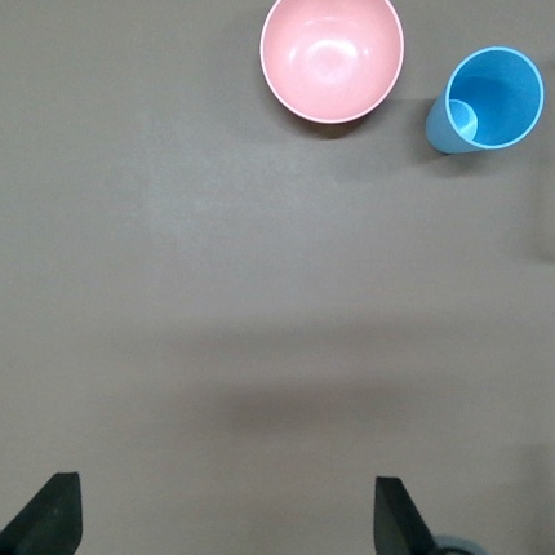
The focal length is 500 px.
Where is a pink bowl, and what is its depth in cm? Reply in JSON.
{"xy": [332, 48], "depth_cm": 50.6}
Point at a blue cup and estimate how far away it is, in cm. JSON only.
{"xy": [487, 109], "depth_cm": 49.7}
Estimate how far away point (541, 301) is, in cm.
54.7
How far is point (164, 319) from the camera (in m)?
0.559
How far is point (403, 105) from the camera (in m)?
0.525
